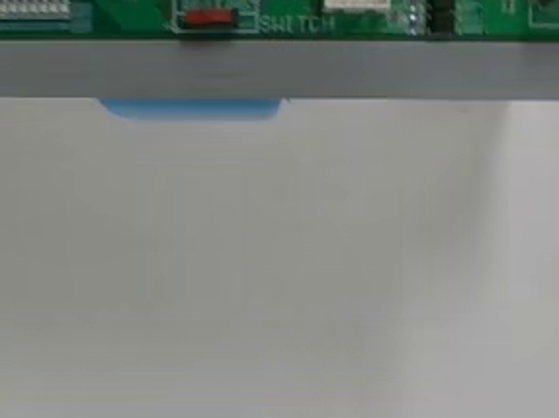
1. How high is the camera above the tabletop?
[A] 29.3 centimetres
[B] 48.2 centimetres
[A] 29.3 centimetres
